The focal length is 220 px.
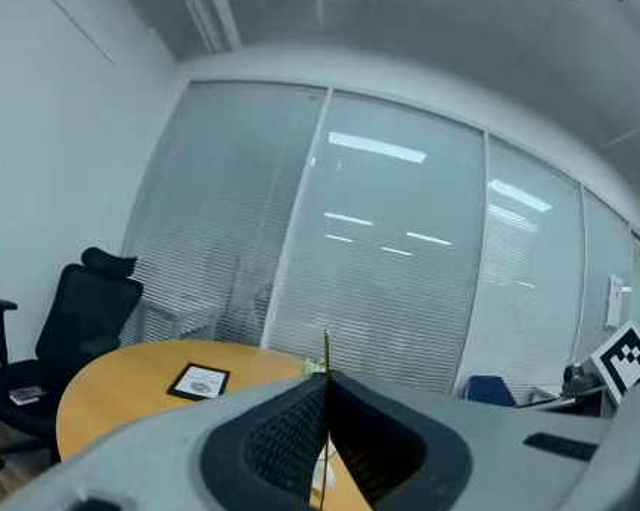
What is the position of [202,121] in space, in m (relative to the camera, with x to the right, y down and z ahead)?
(-0.784, -0.911, 1.275)

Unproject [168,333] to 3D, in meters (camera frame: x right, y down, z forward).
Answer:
(-0.882, 0.453, 1.109)

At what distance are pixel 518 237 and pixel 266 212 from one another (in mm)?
1538

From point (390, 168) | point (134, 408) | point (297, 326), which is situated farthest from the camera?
point (390, 168)

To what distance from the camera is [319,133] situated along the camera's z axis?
1234 mm

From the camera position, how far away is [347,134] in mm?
1232

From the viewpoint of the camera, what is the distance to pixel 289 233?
1147 mm

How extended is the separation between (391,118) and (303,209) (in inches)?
32.36

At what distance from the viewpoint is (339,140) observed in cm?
122.7

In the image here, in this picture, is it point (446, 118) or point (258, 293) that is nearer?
point (258, 293)

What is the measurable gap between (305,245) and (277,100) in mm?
985

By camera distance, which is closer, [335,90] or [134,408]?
[134,408]

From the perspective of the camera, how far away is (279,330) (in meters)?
1.103

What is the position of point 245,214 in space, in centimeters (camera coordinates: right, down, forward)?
(-41.2, -23.1, 119.2)

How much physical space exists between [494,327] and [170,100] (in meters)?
2.642

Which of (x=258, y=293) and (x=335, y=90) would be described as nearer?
(x=258, y=293)

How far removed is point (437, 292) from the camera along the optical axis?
1.105 metres

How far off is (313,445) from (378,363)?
113.7 cm

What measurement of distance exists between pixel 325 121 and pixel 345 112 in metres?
0.148

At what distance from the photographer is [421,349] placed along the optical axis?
1.069m

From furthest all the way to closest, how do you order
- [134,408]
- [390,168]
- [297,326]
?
[390,168]
[297,326]
[134,408]

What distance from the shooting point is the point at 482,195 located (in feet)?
3.831

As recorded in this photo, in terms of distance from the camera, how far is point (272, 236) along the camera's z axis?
1172 mm
